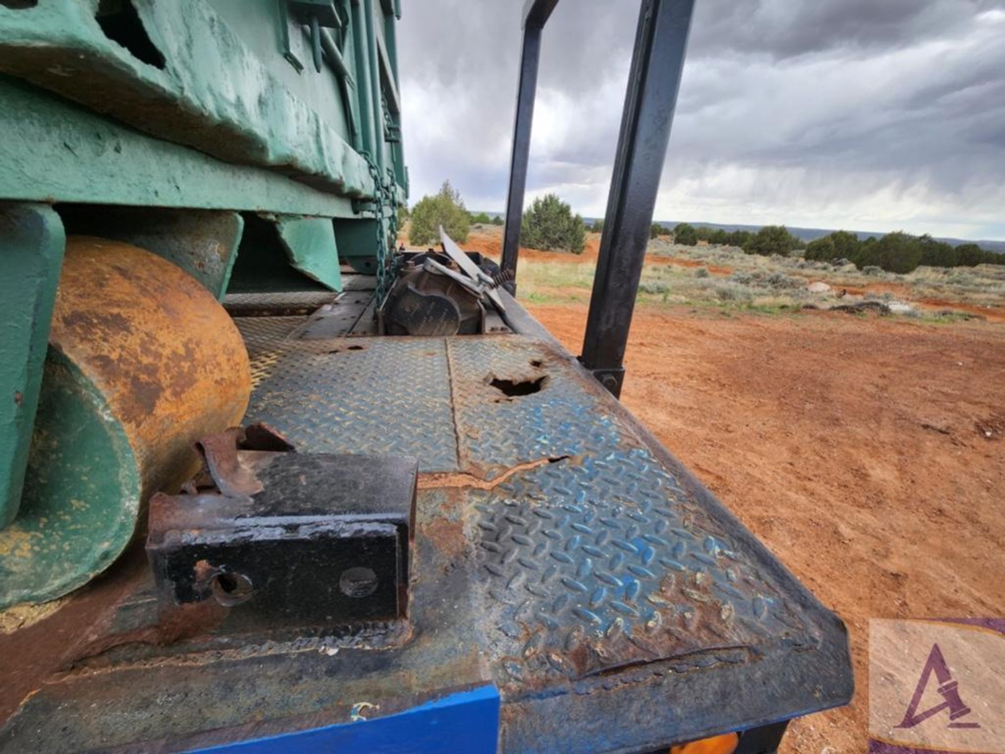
Depth-wise, the green painted chain @ (382,234) exceeds the point at (660,568) by 51.6 inches.
Judging by eye, the rusted metal bracket @ (288,535) is 17.9 inches from the camera.
A straight line from the point at (92,623) to the rusted metal bracket @ (288,535) would be 8.8 inches long.
Measured from the camera, the point at (971,632) is 57.5 inches away.
